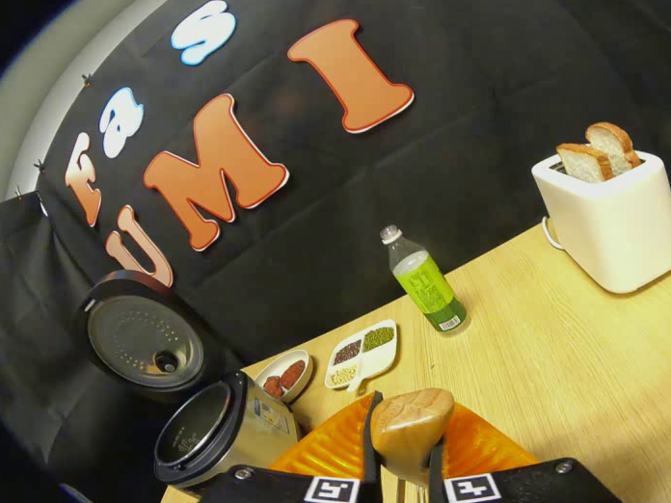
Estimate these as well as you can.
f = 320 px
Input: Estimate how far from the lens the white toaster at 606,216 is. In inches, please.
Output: Its depth is about 8.0 inches.
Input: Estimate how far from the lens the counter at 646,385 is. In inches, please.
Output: Its depth is about 5.3 inches.
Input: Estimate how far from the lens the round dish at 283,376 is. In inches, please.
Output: Its depth is about 25.5 inches.
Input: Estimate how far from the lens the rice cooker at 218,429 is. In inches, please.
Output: Its depth is about 11.2 inches.
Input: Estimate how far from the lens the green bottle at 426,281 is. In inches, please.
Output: Its depth is about 15.9 inches.
